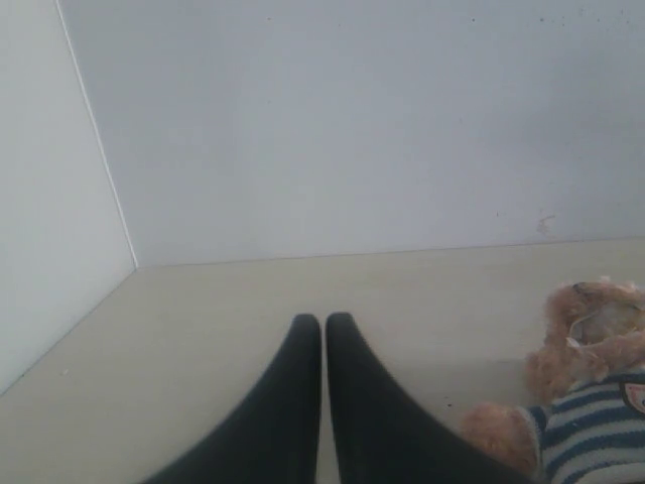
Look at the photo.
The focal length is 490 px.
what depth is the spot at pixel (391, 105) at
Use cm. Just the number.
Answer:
60.9
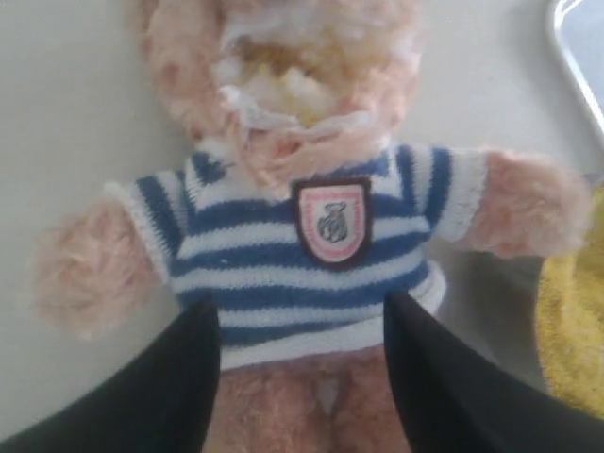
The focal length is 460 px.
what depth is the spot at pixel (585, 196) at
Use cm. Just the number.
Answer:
18.7
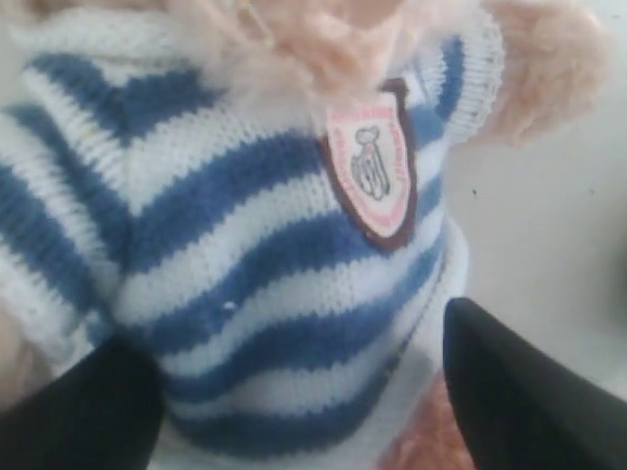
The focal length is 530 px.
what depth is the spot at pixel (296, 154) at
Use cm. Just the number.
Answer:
9.2
